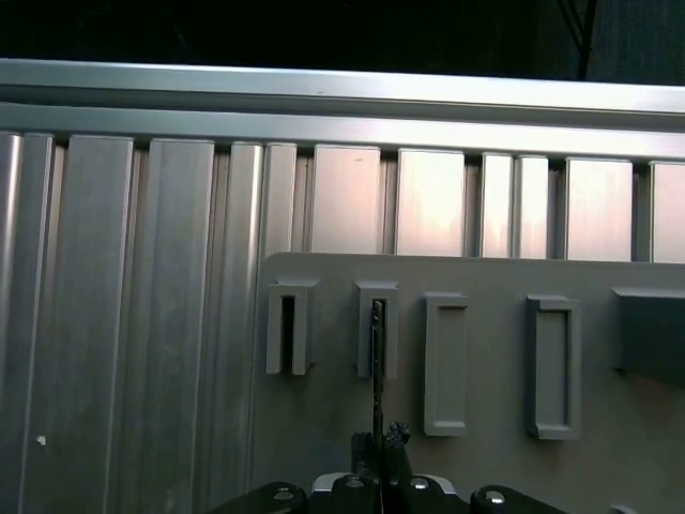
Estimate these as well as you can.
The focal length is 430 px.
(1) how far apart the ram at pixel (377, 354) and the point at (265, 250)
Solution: Around 7 centimetres
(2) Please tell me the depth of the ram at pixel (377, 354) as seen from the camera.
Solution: Around 17 centimetres
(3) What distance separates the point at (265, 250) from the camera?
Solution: Around 20 centimetres
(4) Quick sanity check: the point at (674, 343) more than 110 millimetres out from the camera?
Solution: Yes
